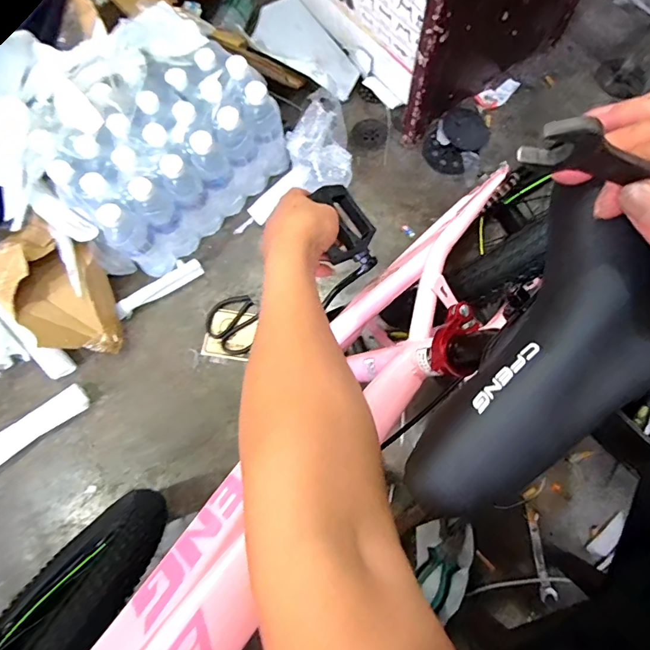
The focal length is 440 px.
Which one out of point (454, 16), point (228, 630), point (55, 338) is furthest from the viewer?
point (55, 338)

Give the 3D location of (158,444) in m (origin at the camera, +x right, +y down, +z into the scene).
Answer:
(-0.300, 0.216, 0.809)

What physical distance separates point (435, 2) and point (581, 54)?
1.970 ft

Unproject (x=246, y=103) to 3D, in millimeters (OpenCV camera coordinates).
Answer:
(-133, -377, 751)

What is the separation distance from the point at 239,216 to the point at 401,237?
33.6 centimetres

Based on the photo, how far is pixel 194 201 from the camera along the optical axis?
2.549 feet

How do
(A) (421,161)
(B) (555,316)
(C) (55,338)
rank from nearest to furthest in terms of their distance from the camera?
(B) (555,316) < (C) (55,338) < (A) (421,161)

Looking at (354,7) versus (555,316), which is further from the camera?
(354,7)

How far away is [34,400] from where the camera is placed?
83.9 cm

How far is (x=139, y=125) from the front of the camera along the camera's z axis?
0.750m

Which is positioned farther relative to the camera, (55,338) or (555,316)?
(55,338)

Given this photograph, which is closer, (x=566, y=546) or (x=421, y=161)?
(x=566, y=546)

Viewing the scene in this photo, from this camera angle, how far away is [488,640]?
0.537 m

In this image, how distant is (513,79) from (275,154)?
57.9 cm

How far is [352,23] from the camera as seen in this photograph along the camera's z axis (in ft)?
3.002

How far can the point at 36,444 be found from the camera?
82.3 centimetres

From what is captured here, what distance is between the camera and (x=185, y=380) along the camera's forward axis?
2.741 ft

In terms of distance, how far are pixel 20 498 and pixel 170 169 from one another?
640 millimetres

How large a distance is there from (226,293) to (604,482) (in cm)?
76.0

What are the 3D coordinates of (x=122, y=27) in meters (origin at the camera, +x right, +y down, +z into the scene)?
(-0.324, -0.478, 0.714)

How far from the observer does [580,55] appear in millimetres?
998

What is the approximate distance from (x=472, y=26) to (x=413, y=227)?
0.356 m

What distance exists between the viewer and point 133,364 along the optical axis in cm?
83.9
